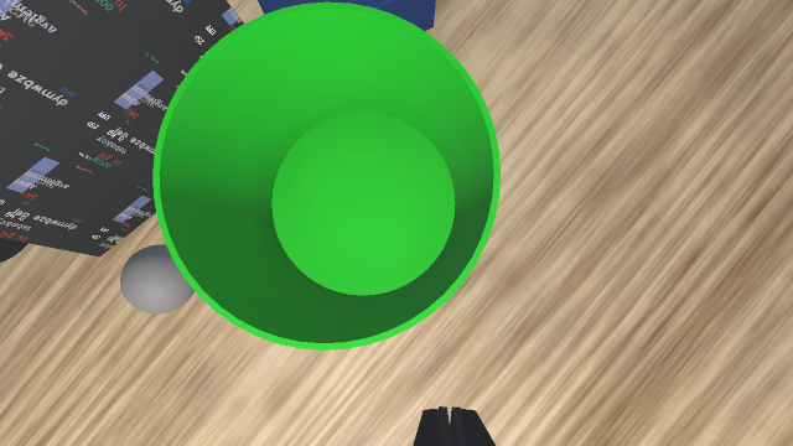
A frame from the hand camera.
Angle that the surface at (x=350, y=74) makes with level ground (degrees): 89
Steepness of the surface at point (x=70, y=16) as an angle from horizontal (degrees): 76
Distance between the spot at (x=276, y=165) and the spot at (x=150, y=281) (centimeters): 10.2
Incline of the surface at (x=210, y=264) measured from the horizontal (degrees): 89
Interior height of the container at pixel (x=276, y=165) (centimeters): 13.2
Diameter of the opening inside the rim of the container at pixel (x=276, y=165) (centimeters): 12.6
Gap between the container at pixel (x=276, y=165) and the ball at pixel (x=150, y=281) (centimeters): 4.9
